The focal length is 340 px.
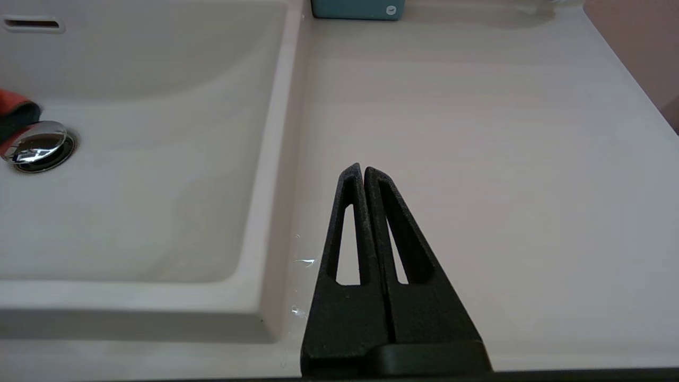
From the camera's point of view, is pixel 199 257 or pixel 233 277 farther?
pixel 199 257

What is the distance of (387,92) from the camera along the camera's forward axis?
1.190ft

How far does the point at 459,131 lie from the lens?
333mm

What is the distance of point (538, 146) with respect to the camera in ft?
1.06

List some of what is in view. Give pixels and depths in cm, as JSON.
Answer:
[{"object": "counter", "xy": [477, 133], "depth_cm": 33.2}]

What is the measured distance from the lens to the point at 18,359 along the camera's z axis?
0.23 meters

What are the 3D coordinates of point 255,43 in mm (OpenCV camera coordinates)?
(-94, -166, 379)

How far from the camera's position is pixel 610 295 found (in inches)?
9.71

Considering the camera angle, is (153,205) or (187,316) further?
(153,205)

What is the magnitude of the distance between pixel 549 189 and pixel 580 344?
128 mm

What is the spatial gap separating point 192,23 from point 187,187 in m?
0.18

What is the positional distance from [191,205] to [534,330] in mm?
301

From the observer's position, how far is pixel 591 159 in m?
0.32

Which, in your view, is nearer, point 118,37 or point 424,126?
point 424,126

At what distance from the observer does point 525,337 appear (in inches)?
9.10

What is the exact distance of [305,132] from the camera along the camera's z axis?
0.33 m

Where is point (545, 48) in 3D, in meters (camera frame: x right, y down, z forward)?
(0.247, -0.174, 0.408)

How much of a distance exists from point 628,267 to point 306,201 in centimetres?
25.6
